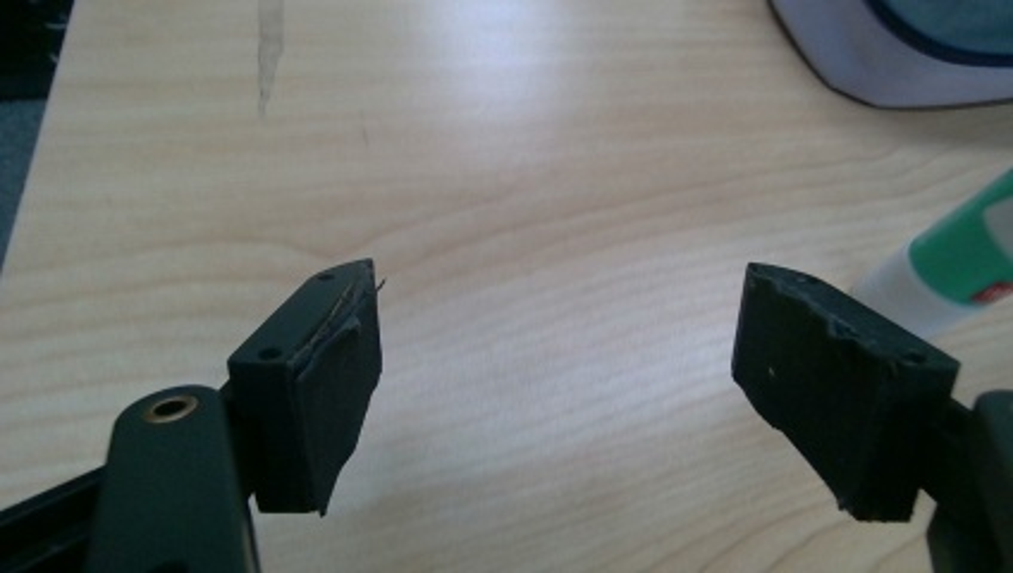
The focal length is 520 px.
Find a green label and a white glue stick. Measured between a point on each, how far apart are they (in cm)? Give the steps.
Green label: pixel (961, 256), depth ≈ 13.6 cm
White glue stick: pixel (937, 282), depth ≈ 14.3 cm
Difference in the image plane ≈ 0.7 cm
Depth difference = 14.3 - 13.6 = 0.7 cm
Total distance = √(difference in the image plane² + depth difference²) = √(0.7² + 0.7²) = 1.0 cm
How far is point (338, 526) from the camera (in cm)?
12.3
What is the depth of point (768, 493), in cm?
13.6
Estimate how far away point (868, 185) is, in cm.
19.6
